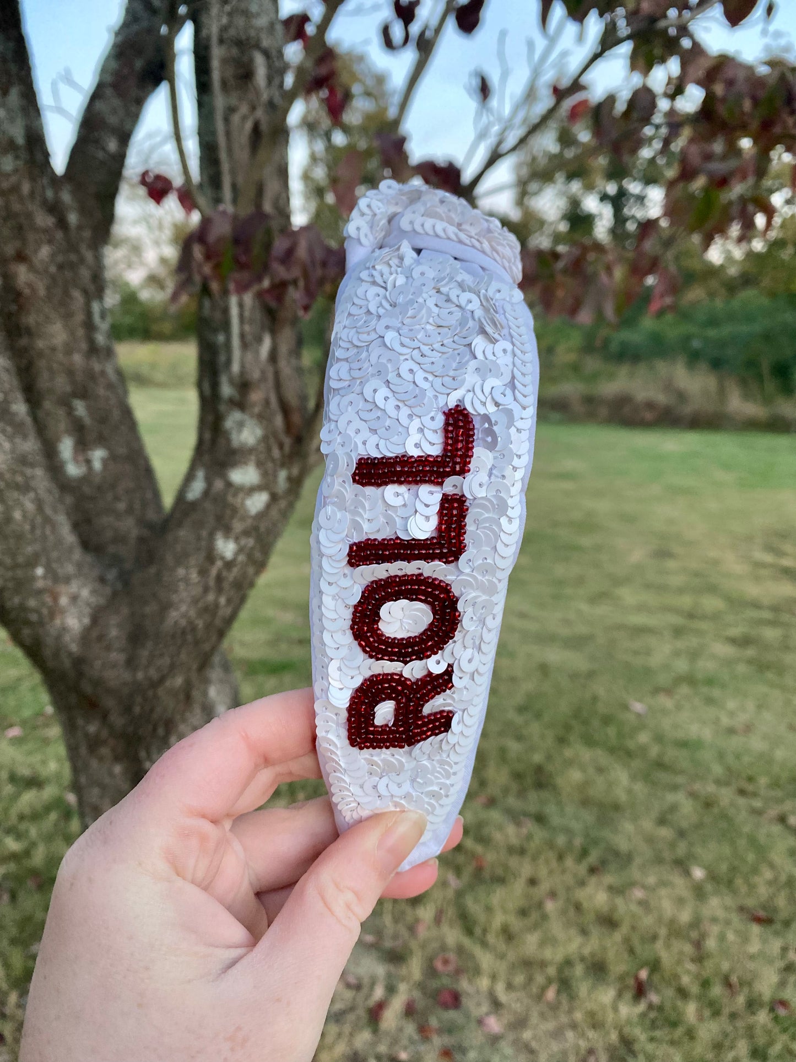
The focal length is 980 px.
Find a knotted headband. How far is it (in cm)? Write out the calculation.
Location: (416, 499)
Edges: (405, 866), (437, 191)
Span in the image = √((437 - 405)² + (866 - 191)²) = 676 px
Physical span ≈ 18.5 cm
Distance from the camera = focal length · physical span / span in the image = 980 · 18.5 / 676 = 26.8 cm
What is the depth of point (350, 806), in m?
0.282
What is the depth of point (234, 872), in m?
0.287
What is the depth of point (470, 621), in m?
0.271
